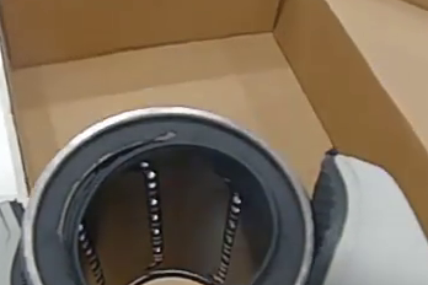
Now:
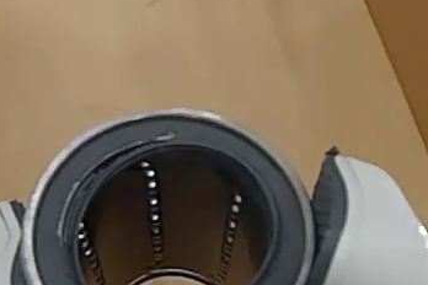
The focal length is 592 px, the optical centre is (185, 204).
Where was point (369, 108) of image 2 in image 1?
hidden
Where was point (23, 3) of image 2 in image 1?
hidden
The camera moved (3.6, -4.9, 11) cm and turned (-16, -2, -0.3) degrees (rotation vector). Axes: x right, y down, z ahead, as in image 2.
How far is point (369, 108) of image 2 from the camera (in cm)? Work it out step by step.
Same point in image 1: hidden, so can't triangulate
Depth ≈ 24.6 cm
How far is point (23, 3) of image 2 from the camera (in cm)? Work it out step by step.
Same point in image 1: hidden, so can't triangulate
Depth ≈ 25.3 cm
